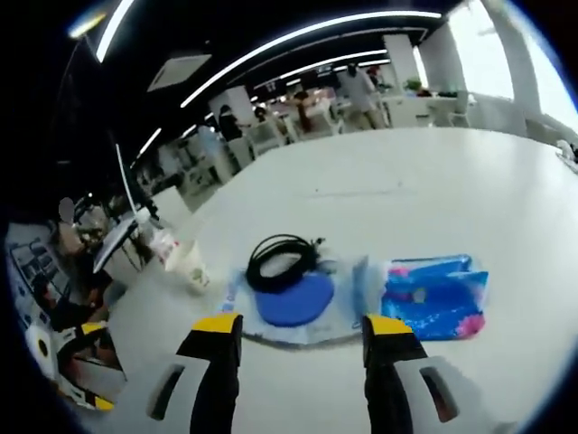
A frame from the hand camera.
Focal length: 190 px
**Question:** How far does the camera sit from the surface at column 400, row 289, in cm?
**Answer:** 17.4 centimeters

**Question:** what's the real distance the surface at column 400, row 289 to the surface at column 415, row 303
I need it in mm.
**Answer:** 27 millimeters

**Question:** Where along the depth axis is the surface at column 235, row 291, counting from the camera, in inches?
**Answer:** 10.4 inches

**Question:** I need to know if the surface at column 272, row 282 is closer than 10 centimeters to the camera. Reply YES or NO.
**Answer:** NO

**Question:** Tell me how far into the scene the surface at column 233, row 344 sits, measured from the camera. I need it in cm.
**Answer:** 7.2 centimeters

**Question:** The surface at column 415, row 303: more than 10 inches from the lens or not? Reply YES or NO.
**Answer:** NO

